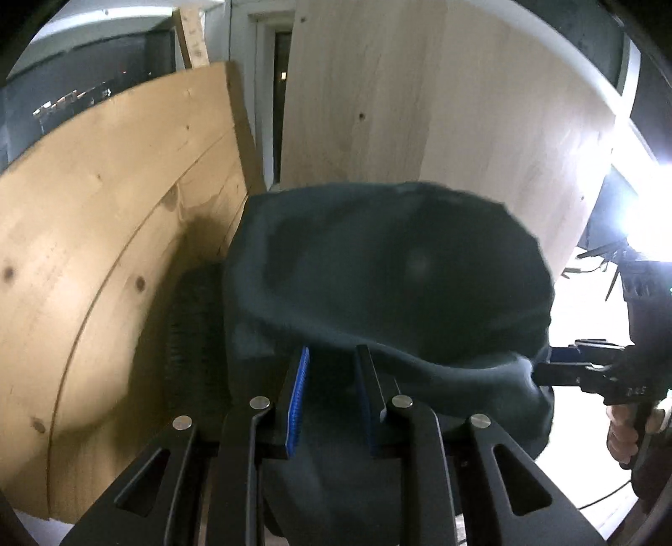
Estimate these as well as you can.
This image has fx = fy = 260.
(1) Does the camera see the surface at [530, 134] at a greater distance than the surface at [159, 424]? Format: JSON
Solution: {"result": true}
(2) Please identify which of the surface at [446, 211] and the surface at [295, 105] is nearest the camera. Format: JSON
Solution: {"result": "surface at [446, 211]"}
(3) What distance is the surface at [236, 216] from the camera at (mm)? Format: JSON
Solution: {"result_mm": 303}
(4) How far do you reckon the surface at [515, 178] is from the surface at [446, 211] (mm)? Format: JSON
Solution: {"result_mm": 217}
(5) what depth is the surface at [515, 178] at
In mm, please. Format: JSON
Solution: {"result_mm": 277}
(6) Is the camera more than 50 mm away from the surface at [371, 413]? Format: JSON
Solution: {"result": true}
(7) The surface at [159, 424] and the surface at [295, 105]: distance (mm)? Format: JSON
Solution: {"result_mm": 355}
